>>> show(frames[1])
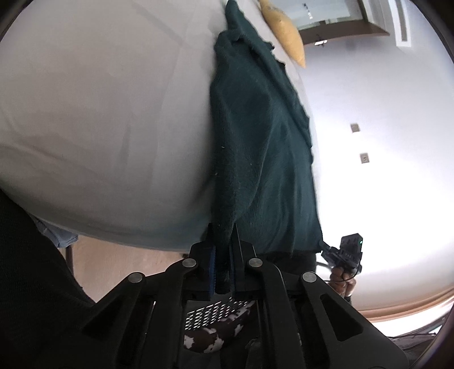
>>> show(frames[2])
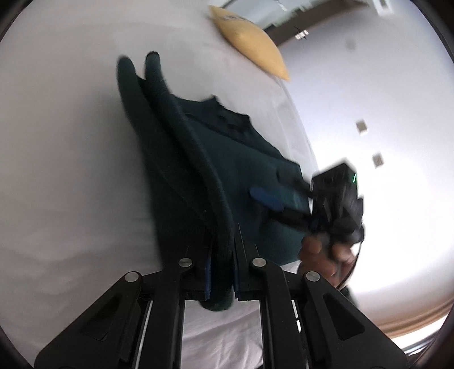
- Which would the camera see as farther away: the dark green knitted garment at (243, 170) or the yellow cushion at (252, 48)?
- the yellow cushion
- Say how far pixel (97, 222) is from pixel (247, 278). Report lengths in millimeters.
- 159 millimeters
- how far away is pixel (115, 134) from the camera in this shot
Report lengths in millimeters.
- 182 millimeters
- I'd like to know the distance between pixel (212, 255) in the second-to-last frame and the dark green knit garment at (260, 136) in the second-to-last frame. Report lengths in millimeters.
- 132 millimeters
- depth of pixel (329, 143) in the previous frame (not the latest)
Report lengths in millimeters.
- 1708 millimeters
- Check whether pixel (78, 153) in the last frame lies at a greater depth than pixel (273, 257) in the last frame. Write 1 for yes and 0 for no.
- 0
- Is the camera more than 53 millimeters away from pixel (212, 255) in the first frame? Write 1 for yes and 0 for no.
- 1
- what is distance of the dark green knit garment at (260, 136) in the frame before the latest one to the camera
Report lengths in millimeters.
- 175 millimeters
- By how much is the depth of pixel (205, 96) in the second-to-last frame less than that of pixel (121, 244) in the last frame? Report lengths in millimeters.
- 30 millimeters
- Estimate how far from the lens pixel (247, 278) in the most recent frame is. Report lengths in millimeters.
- 68 millimeters
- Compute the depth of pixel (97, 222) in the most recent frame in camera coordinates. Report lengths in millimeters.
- 145 millimeters
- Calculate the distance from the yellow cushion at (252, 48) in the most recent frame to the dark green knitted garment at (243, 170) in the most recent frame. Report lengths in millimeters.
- 576 millimeters
